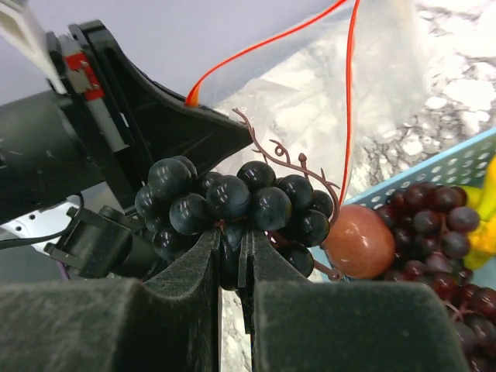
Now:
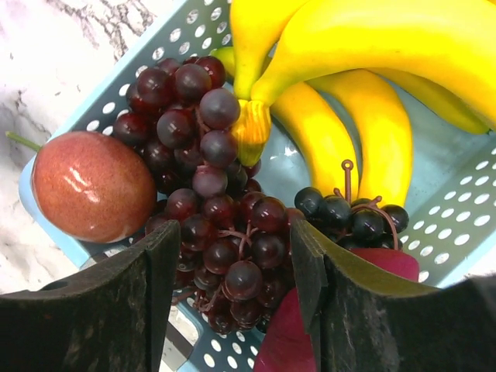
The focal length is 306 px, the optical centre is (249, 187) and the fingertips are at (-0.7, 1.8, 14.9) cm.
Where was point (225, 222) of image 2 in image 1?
[447, 294]
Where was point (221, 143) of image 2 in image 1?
[459, 241]
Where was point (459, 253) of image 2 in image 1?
out of view
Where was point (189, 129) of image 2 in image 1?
[437, 225]
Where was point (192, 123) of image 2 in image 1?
[440, 222]
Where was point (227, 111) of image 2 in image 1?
[471, 221]
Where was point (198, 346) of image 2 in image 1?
out of view
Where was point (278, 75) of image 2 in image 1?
out of view
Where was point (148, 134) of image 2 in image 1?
[396, 222]
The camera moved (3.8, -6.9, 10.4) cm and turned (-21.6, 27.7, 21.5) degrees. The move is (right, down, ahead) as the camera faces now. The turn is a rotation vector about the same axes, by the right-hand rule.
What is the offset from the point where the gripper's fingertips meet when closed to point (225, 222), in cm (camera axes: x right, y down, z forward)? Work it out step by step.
Match in image 1: (447, 294)
Lens distortion: small
With the camera's turn undone = (447, 294) rotated by (21.6, -27.7, -21.5) degrees = (277, 128)
Parallax in y = 128 - 222 = -94 px
Pixels from centre = 128 - 187 = -59 px
Depth = (focal length * move down - pixels from centre * move ahead) / parallax = (306 * (-6.9) - (-59) * 10.4) / (-94) = (-2111.4 - (-613.6)) / (-94) = -1497.8 / (-94) = 15.9 cm
Right of the camera = (x - centre x) * depth / focal length = (225 - 249) * 15.9 / 306 = -1.2 cm
Down from the camera = (y - centre y) * depth / focal length = (222 - 187) * 15.9 / 306 = 1.8 cm
Offset = (right, down, depth) - fingertips = (-1.2, 1.8, 15.9) - (-0.7, 1.8, 14.9) = (-0.5, 0.0, 1.0) cm
Is that point where the fingertips would close? maybe
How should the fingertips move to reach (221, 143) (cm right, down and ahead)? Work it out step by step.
Match in image 1: (459, 241)
Lens distortion: small
With the camera's turn undone = (459, 241) rotated by (21.6, -27.7, -21.5) degrees = (275, 80)
Parallax in y = 80 - 143 = -63 px
Pixels from centre = 80 - 187 = -107 px
Depth = (focal length * move down - pixels from centre * move ahead) / parallax = (306 * (-6.9) - (-107) * 10.4) / (-63) = (-2111.4 - (-1112.8)) / (-63) = -998.6 / (-63) = 15.9 cm
Right of the camera = (x - centre x) * depth / focal length = (221 - 249) * 15.9 / 306 = -1.5 cm
Down from the camera = (y - centre y) * depth / focal length = (143 - 187) * 15.9 / 306 = -2.3 cm
Offset = (right, down, depth) - fingertips = (-1.5, -2.3, 15.9) - (-0.7, 1.8, 14.9) = (-0.8, -4.1, 1.0) cm
Is that point where the fingertips would close? no
